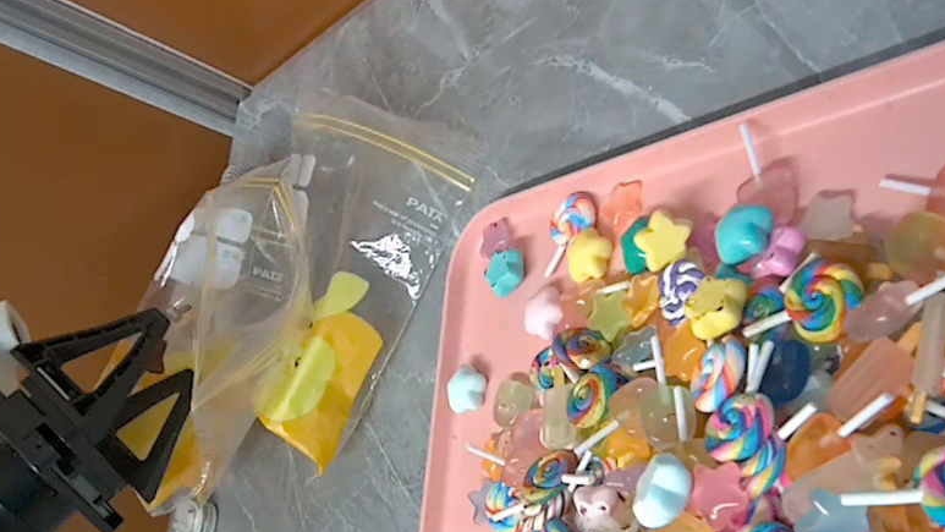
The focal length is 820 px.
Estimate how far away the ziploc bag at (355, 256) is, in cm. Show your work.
Actual size ≈ 20.2 cm
Endpoints: (302, 451), (394, 116)
Apparent size = √((394 − 302)² + (451 − 116)²) = 347 px
Distance = focal length × actual size ÷ apparent size = 820 × 20.2 ÷ 347 = 47.7 cm
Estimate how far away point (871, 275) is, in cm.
27.2
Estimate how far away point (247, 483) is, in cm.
63.7
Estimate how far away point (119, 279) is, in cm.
77.3
